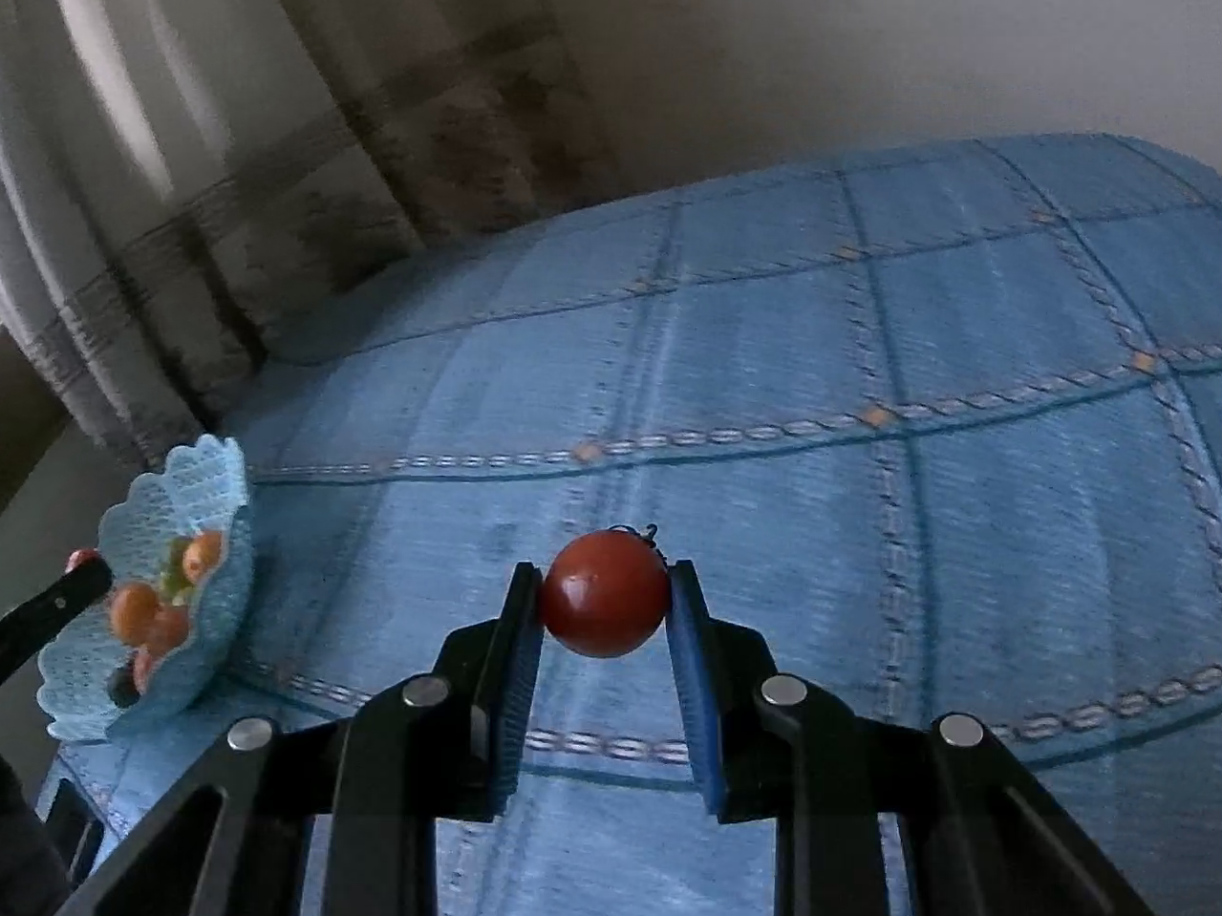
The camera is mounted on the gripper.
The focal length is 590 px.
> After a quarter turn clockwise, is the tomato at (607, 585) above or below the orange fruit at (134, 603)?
below
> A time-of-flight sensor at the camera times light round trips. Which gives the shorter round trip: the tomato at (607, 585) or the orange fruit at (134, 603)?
the tomato
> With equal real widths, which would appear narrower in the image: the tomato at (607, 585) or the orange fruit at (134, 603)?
the orange fruit
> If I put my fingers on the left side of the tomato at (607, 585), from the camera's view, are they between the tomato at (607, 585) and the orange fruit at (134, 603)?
yes
